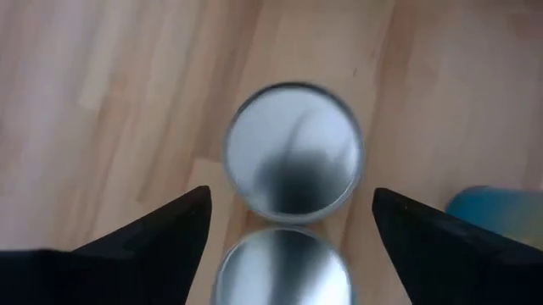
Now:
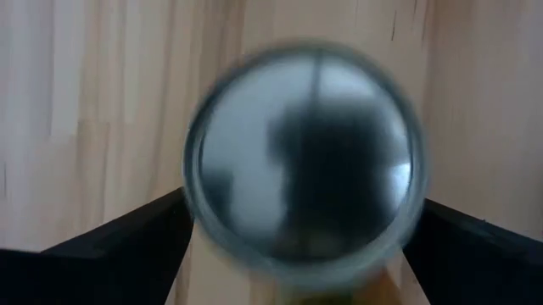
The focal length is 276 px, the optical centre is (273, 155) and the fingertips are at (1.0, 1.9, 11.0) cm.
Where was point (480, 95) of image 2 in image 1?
[409, 128]
